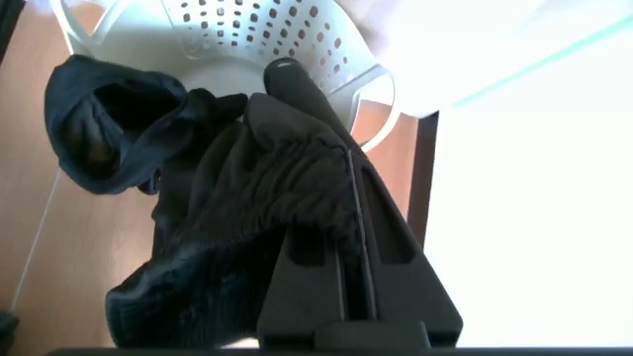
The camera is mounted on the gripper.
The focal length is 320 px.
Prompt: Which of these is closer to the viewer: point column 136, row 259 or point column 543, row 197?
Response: point column 543, row 197

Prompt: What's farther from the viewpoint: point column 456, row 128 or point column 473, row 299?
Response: point column 456, row 128

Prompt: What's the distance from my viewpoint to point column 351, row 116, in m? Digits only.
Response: 0.52

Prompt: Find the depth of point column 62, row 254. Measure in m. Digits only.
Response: 0.62

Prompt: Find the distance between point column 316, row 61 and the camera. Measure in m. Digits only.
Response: 0.63

